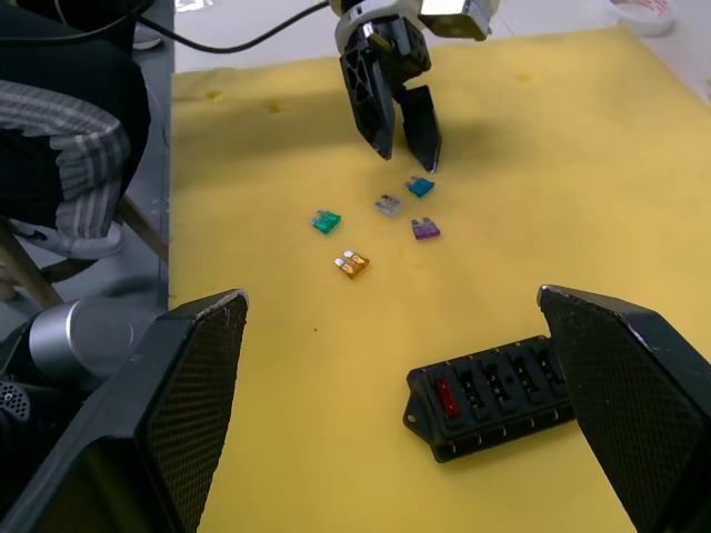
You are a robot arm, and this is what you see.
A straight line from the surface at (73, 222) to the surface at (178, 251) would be 22 in long.
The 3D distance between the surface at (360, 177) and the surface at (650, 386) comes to 12 in.
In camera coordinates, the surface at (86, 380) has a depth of 15 in.
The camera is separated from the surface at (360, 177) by 14 in.
